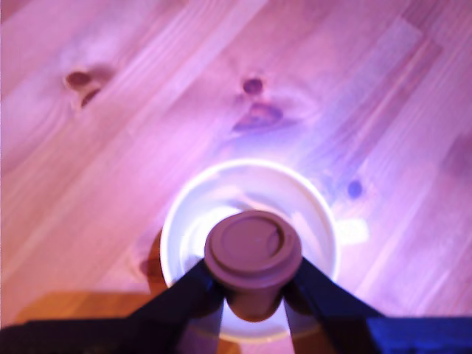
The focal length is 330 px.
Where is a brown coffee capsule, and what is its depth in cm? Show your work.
Position in the image: (253, 247)
Endpoints: (220, 283), (299, 238)
Span in pixels = √((299 - 220)² + (283 - 238)²) = 91 px
Actual span ≈ 2.6 cm
Distance = focal length · actual span / span in pixels = 330 · 2.6 / 91 = 9.4 cm
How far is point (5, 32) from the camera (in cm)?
25.0
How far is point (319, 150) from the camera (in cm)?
24.9
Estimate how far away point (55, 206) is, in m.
0.226
